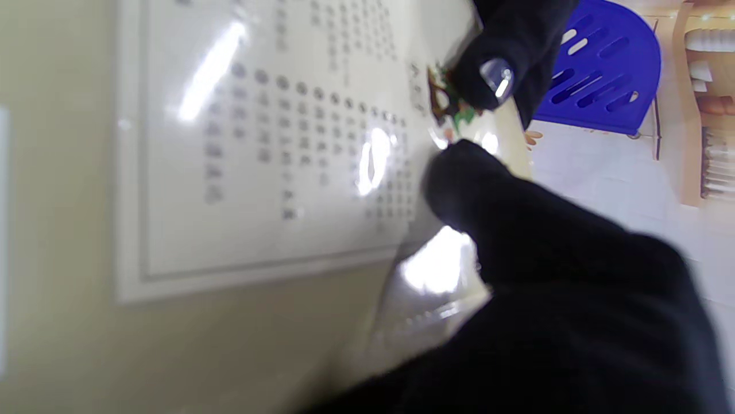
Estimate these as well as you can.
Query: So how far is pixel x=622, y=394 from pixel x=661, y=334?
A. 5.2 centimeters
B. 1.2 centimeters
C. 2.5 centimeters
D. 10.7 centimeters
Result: B
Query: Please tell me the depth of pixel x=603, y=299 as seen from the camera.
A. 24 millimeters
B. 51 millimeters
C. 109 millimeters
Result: B
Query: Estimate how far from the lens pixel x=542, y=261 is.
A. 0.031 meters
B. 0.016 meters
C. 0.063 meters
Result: C
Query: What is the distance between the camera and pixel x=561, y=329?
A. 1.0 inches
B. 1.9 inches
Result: B
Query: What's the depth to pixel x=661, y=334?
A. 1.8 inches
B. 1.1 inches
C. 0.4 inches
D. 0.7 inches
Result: A
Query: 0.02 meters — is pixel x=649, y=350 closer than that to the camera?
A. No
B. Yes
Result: A
